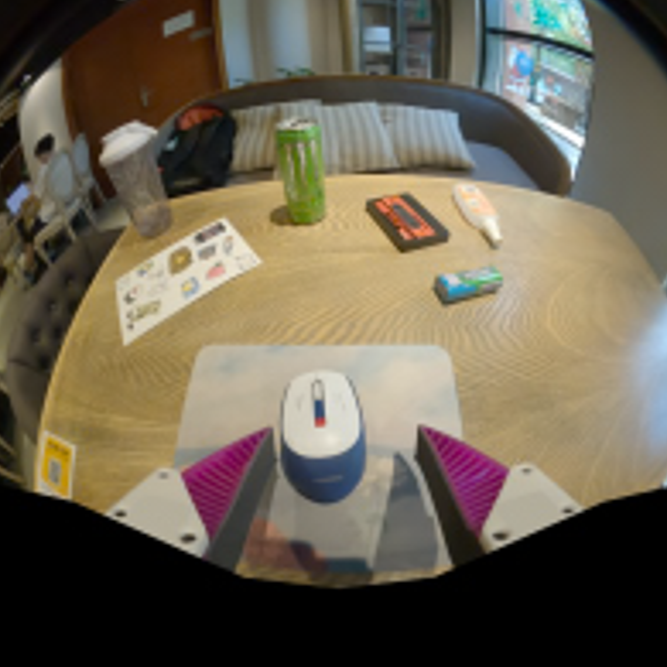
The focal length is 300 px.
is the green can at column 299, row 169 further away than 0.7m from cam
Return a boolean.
False
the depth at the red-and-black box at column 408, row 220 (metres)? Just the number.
0.390
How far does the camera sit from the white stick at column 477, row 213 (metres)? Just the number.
0.390
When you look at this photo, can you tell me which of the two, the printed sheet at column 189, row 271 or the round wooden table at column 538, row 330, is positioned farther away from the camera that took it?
printed sheet
